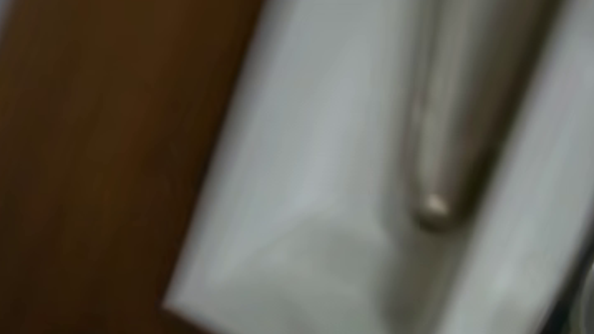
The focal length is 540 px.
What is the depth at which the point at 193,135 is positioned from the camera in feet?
1.006

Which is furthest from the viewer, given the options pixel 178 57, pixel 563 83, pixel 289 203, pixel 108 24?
pixel 108 24

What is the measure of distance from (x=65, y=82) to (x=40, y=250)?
10.5 centimetres

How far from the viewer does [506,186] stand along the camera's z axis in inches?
8.97

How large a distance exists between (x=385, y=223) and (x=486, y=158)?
5.6cm

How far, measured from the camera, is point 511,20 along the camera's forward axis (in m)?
0.228

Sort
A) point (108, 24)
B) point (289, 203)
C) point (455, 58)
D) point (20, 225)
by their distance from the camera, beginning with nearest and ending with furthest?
point (455, 58) → point (289, 203) → point (108, 24) → point (20, 225)

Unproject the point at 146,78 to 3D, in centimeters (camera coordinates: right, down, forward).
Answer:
(-8.4, -5.0, 32.1)

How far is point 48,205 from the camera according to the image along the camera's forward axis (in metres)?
0.355

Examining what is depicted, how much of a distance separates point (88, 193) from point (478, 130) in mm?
233

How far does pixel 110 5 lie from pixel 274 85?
155mm

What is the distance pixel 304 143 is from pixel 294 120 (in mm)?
15

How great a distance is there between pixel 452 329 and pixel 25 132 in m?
0.289

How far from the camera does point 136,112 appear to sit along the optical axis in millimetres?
324

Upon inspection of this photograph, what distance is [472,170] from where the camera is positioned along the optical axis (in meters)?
0.234

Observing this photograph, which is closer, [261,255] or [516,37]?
[516,37]

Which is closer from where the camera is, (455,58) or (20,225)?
(455,58)

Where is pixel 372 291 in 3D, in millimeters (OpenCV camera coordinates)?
(36, 58, 248)

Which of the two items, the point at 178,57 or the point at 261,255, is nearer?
the point at 261,255

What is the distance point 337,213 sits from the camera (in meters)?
0.263

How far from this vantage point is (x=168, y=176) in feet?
1.031

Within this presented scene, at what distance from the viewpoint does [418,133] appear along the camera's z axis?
0.805 feet

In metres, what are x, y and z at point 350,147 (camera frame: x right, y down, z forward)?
(0.027, -0.010, 0.261)
